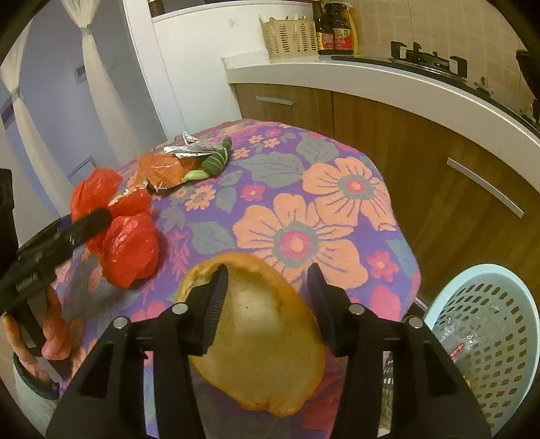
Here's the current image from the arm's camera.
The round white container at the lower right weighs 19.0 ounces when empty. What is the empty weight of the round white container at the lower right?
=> 19.0 ounces
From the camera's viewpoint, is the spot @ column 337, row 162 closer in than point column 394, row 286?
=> no
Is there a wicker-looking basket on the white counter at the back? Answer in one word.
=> Yes
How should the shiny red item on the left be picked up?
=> Grip it gently so it doesn't get crushed or torn.
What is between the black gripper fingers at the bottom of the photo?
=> A tan, curved object
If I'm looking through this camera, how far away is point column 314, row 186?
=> 8.5 inches
